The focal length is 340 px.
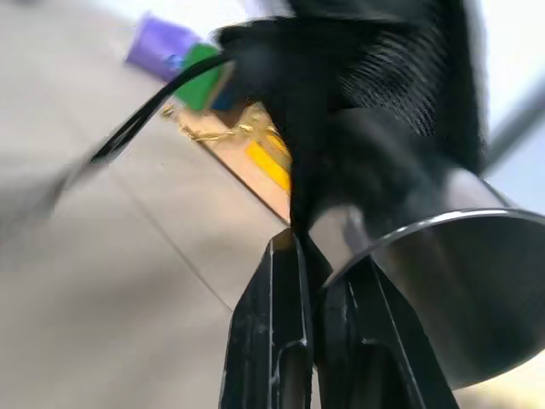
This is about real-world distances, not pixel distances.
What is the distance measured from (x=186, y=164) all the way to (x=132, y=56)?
0.206 metres

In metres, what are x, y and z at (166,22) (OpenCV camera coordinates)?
(-0.137, -0.244, 0.445)

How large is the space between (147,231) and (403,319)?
201 millimetres

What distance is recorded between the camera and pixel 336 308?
0.065m

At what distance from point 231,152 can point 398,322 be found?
0.345m

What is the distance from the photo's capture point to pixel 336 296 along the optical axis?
6.6 cm

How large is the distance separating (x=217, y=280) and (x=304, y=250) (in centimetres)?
16.7

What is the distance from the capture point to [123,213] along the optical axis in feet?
0.749

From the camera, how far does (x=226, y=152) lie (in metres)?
0.391

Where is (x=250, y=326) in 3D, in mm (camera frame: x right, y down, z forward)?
(-3, 22, 61)

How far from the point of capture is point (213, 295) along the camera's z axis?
0.219m

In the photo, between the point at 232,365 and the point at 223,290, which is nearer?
the point at 232,365

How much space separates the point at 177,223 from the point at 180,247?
0.025 meters

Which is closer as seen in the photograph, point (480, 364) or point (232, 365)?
point (232, 365)

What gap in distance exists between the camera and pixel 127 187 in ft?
0.824

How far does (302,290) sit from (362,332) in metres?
0.013

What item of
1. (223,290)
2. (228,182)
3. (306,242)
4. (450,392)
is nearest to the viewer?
(450,392)

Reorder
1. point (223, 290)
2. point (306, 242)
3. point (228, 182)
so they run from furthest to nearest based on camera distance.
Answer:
point (228, 182) > point (223, 290) > point (306, 242)

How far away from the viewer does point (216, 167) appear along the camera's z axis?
391 millimetres

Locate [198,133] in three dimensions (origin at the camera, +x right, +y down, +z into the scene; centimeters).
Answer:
(-8.3, -8.4, 39.7)

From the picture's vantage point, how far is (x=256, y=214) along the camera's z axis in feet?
1.160

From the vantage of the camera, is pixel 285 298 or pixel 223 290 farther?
pixel 223 290

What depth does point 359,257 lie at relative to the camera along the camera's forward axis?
6.4 cm
